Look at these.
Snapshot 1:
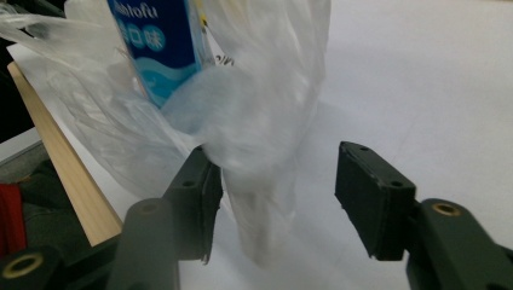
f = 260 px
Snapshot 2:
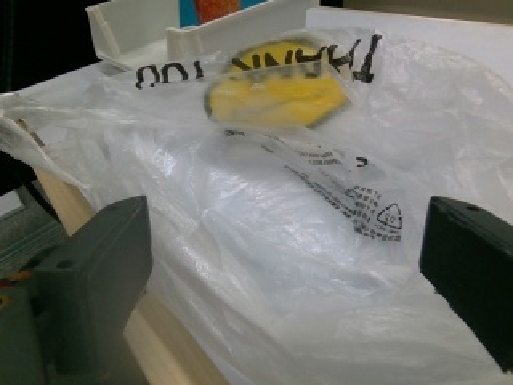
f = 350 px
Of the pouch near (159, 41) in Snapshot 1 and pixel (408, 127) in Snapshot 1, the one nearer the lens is the pouch near (159, 41) in Snapshot 1.
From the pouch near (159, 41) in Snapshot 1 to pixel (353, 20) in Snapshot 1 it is 30.2 centimeters.
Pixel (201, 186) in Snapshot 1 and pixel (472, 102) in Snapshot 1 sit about 25.8 centimeters from each other.
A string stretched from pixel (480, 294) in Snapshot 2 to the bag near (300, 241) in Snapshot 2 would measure 12.9 centimeters.
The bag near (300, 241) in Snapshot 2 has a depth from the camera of 20.7 centimeters.
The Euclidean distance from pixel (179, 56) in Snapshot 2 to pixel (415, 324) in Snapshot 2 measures 31.3 centimeters.
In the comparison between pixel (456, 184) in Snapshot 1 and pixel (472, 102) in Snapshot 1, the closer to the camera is pixel (456, 184) in Snapshot 1.
